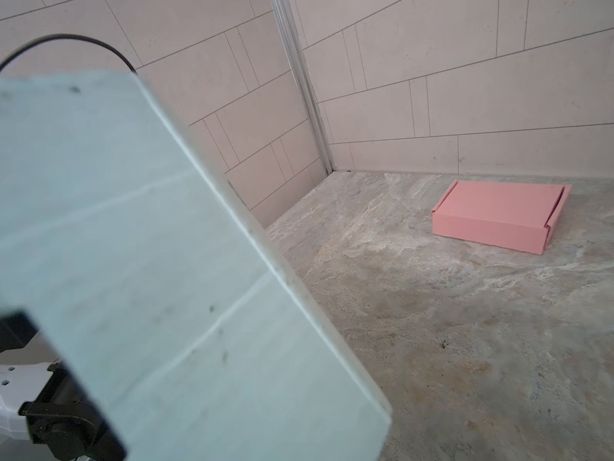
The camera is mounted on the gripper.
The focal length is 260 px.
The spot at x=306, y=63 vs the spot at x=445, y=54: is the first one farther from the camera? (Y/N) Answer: Y
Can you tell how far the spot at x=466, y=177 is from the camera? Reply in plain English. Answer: Around 0.59 metres.
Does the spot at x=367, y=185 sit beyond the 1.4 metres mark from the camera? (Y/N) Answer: N
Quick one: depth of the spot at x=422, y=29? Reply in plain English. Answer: Close to 0.55 metres.
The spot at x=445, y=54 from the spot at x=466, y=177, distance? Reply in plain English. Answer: The distance is about 0.23 metres.
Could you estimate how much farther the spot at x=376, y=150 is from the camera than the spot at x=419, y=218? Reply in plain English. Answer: Depth difference is 0.23 metres.
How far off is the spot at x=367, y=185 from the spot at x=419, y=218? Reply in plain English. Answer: Estimated: 0.21 metres.
